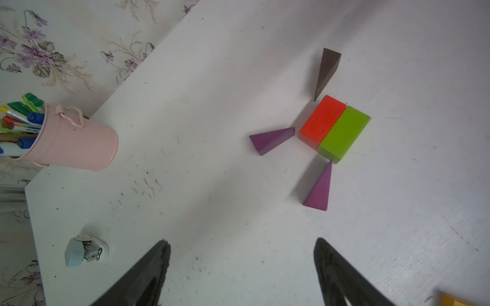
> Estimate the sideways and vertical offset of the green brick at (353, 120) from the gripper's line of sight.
0.135 m right and 0.024 m up.
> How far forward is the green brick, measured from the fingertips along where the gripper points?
Around 0.139 m to go.
